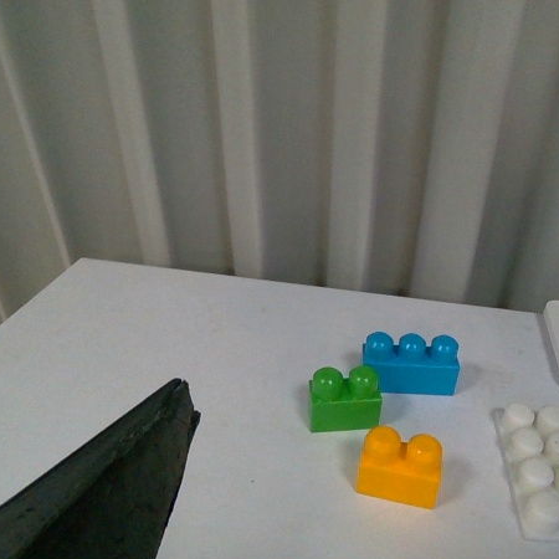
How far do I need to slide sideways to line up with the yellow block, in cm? Right 3.2 cm
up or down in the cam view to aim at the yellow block Down
